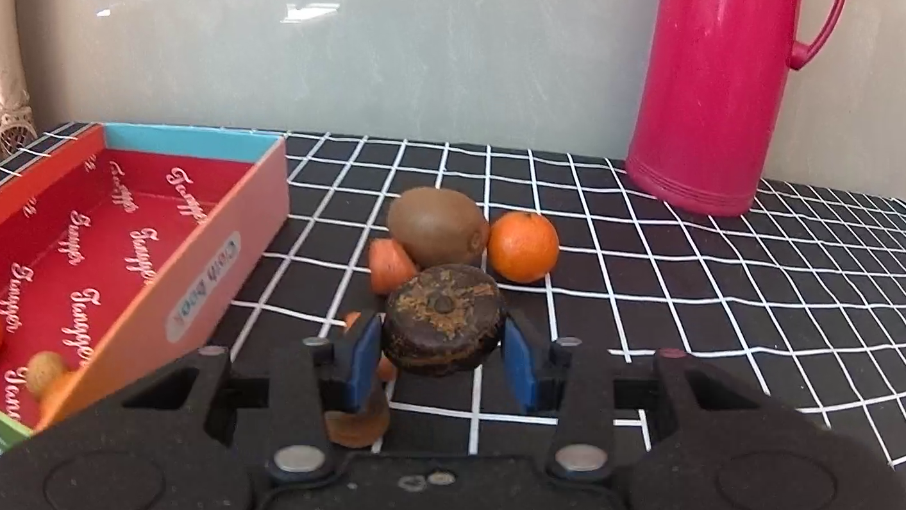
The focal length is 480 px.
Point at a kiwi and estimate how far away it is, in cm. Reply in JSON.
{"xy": [437, 226], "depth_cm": 25.8}
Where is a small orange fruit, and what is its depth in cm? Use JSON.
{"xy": [522, 240], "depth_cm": 26.3}
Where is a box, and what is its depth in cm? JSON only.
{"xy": [109, 243], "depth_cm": 26.6}
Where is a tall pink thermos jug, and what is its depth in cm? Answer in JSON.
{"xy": [726, 46], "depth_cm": 31.5}
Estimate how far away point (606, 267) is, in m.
0.295
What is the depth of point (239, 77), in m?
0.483
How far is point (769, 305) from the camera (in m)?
0.261
